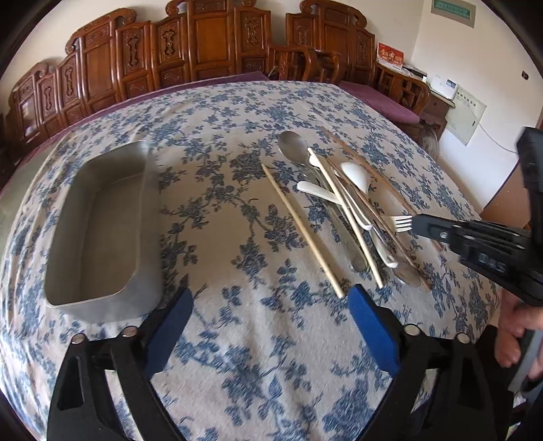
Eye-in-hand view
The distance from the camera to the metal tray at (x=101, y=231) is 8 inches.
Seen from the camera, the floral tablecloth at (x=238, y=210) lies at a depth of 9 inches.
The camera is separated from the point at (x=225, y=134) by 13 inches.
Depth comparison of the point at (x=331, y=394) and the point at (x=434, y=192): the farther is the point at (x=434, y=192).
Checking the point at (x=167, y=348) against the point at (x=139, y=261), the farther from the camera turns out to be the point at (x=139, y=261).
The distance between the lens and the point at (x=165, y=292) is 7 inches.
